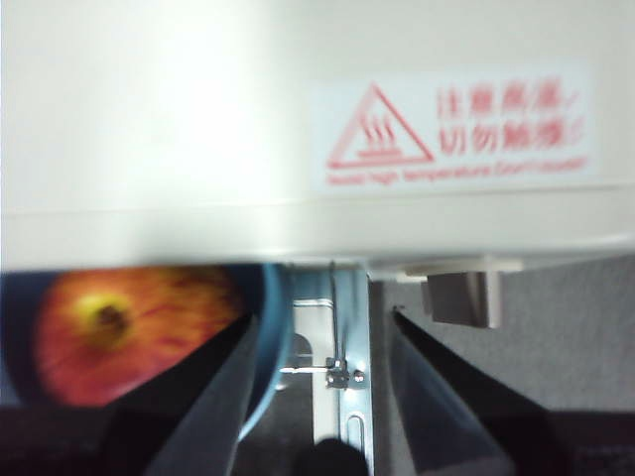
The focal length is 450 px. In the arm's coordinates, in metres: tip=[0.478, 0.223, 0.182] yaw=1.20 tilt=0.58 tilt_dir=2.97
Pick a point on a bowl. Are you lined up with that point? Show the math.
Bowl: pixel (273, 347)
Going straight down, the gripper lands at: (352, 323)
Error right in the image ≈ -0.024 m
Error up in the image ≈ -0.009 m
Image right, in the arm's axes = (cos(yaw), sin(yaw)) = (cos(1.20), sin(1.20)) = (0.362, 0.932)
Image up, in the arm's axes = (-sin(yaw), cos(yaw)) = (-0.932, 0.362)
Move = error right × image right + error up × image up = -0.024 × (0.362, 0.932) + (-0.009) × (-0.932, 0.362) = (0.000, -0.026) m
New position = tip + move = (0.478, 0.223) + (0.000, -0.026) = (0.478, 0.197) m
Distance to move = √(0.000² + (-0.026)²) = 0.026 m
Lined up (within 0.02 m)? 0.026 ≥ 0.02, so no
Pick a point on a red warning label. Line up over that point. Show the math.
Red warning label: pixel (456, 134)
Going straight down, the gripper lands at: (352, 323)
Error right in the image ≈ 0.032 m
Error up in the image ≈ 0.038 m
Image right, in the arm's axes = (cos(yaw), sin(yaw)) = (cos(1.20), sin(1.20)) = (0.362, 0.932)
Image up, in the arm's axes = (-sin(yaw), cos(yaw)) = (-0.932, 0.362)
Move = error right × image right + error up × image up = 0.032 × (0.362, 0.932) + 0.038 × (-0.932, 0.362) = (-0.024, 0.044) m
New position = tip + move = (0.478, 0.223) + (-0.024, 0.044) = (0.454, 0.267) m
Distance to move = √((-0.024)² + 0.044²) = 0.050 m
Lined up before the move (within 0.02 m)? 0.050 ≥ 0.02, so no
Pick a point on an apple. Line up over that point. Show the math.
Apple: pixel (129, 332)
Going straight down, the gripper lands at: (352, 323)
Error right in the image ≈ -0.070 m
Error up in the image ≈ -0.004 m
Image right, in the arm's axes = (cos(yaw), sin(yaw)) = (cos(1.20), sin(1.20)) = (0.362, 0.932)
Image up, in the arm's axes = (-sin(yaw), cos(yaw)) = (-0.932, 0.362)
Move = error right × image right + error up × image up = -0.070 × (0.362, 0.932) + (-0.004) × (-0.932, 0.362) = (-0.022, -0.067) m
New position = tip + move = (0.478, 0.223) + (-0.022, -0.067) = (0.456, 0.156) m
Distance to move = √((-0.022)² + (-0.067)²) = 0.071 m
Lined up before the move (within 0.02 m)? 0.071 ≥ 0.02, so no
